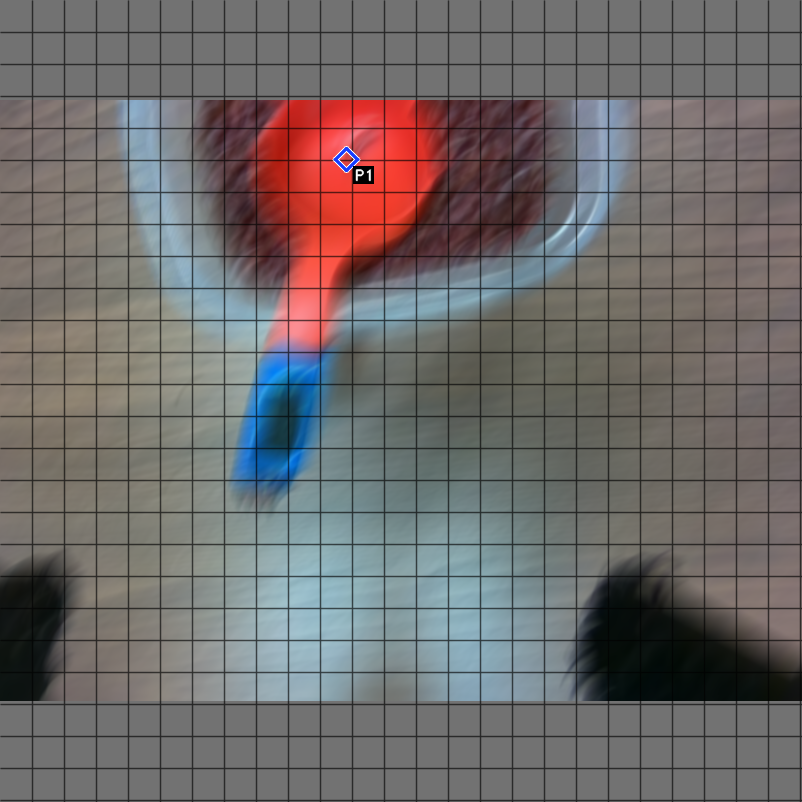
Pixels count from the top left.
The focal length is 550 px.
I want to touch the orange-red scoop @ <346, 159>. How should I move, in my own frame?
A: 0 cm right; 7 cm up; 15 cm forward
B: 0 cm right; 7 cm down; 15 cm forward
A
